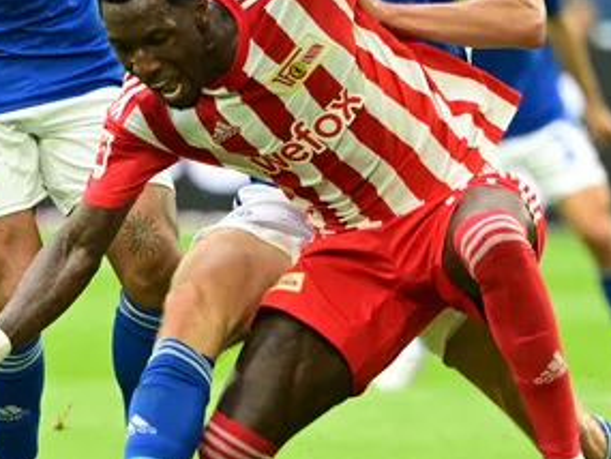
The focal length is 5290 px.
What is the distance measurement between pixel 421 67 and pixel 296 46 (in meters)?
0.81

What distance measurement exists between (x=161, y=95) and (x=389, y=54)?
0.91m

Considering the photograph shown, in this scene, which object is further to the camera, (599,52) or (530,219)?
(599,52)

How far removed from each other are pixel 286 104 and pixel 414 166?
22.4 inches

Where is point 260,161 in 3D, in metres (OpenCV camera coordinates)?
(-0.11, -0.17, 13.11)

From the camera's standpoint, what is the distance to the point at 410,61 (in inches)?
529

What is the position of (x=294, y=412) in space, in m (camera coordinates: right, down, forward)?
(-0.03, 0.45, 12.94)

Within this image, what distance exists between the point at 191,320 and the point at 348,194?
0.52m

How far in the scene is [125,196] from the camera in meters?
12.9

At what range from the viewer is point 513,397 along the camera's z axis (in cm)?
1355

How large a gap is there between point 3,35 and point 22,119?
271 mm

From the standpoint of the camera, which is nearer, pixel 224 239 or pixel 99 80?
pixel 224 239

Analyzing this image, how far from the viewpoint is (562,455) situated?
12687 mm

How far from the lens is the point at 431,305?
43.5 ft

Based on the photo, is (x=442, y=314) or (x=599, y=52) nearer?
(x=442, y=314)

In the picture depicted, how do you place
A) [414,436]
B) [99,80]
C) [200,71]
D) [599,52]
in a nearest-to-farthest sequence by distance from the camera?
[200,71]
[99,80]
[414,436]
[599,52]

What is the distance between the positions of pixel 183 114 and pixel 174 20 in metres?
0.61

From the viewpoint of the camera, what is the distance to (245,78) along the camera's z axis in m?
12.7

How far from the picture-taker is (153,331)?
15856 mm

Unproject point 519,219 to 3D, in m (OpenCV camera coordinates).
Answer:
(0.52, -0.02, 12.87)

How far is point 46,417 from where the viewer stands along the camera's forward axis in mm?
22512

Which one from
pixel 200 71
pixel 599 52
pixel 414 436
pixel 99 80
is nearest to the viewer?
pixel 200 71

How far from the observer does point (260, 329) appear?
516 inches
